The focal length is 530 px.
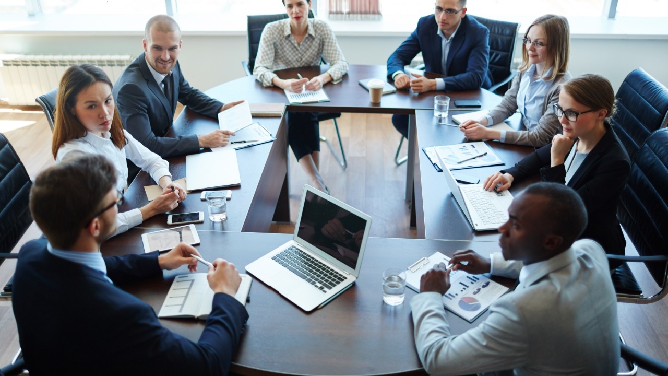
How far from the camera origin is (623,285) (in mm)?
2039

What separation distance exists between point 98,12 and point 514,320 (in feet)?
16.8

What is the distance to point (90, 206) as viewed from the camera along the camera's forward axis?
124 centimetres

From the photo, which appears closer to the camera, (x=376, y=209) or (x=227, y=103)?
(x=227, y=103)

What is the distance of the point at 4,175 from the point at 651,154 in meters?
2.63

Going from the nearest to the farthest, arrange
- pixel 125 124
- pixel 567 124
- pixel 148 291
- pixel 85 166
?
1. pixel 85 166
2. pixel 148 291
3. pixel 567 124
4. pixel 125 124

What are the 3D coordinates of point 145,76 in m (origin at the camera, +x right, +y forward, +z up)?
(-0.94, 2.63, 0.56)

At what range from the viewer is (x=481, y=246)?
6.05ft

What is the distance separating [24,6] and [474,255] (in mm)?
5049

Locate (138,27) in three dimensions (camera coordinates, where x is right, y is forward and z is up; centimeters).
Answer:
(-175, 471, 143)

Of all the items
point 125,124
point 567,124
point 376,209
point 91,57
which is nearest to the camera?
point 567,124

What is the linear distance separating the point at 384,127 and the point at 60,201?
3.85 m

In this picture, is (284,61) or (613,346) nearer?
(613,346)

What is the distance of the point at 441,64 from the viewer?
3.58 meters

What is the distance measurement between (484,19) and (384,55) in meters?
1.12

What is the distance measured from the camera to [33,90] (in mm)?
4777

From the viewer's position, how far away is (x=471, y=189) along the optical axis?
2.17 m

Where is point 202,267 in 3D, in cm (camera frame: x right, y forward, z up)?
(-43, 173, -26)

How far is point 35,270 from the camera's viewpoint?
1264mm

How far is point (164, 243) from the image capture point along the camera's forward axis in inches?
72.7

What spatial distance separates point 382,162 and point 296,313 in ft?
9.07

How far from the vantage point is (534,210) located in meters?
1.33

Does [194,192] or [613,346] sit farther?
[194,192]
